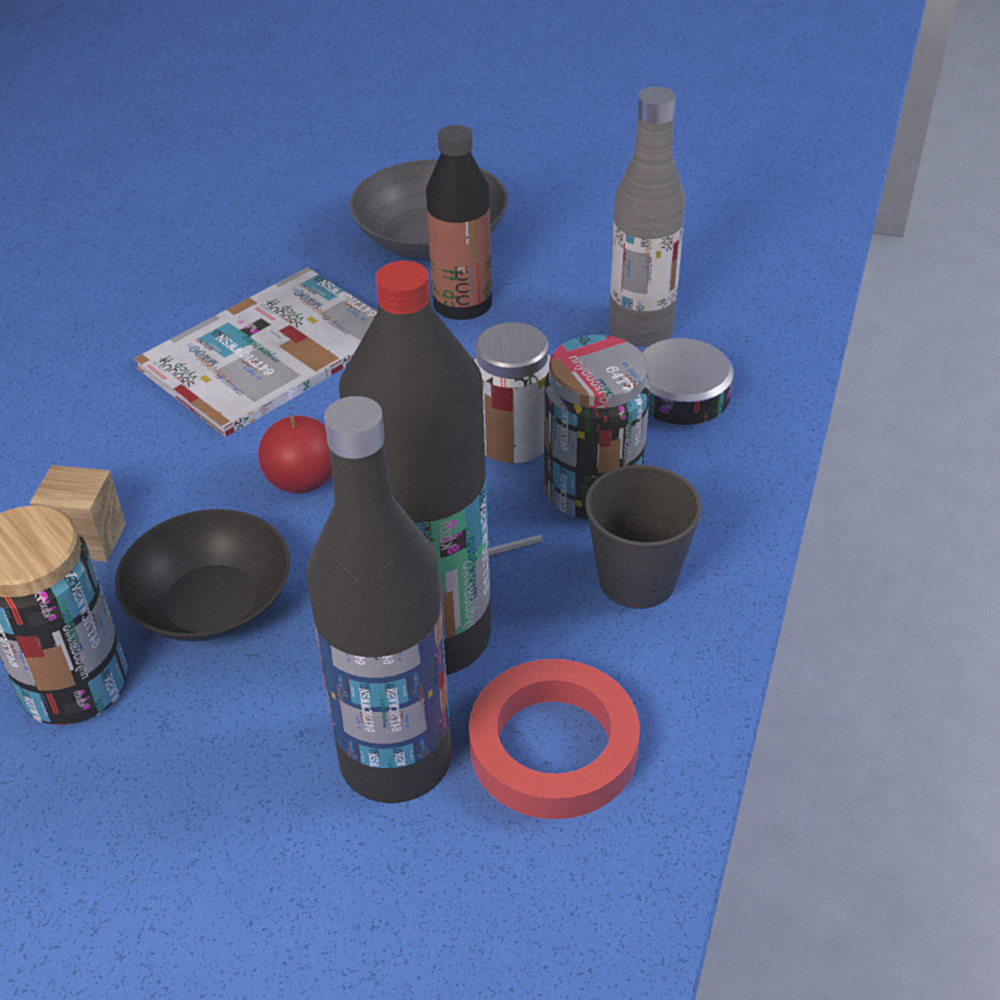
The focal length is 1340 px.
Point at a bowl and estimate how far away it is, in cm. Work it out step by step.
Position in the image: (203, 574)
Opposite edges: (120, 603), (287, 547)
Size in the image = sqrt((287 - 120)^2 + (603 - 547)^2) = 176 px
Real size ≈ 12.6 cm
Distance = focal length * real size / size in the image = 1340 * 12.6 / 176 = 95.9 cm
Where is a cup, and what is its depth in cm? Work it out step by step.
Position in the image: (641, 518)
Opposite edges: (636, 465), (661, 603)
Size in the image = sqrt((661 - 636)^2 + (603 - 465)^2) = 140 px
Real size ≈ 10.3 cm
Distance = focal length * real size / size in the image = 1340 * 10.3 / 140 = 98.6 cm
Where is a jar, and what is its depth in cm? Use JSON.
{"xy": [55, 620], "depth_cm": 85.3}
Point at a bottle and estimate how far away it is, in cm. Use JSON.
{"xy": [432, 445], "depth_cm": 80.1}
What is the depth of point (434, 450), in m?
0.804
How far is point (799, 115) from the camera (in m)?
1.521
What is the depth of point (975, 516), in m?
2.012
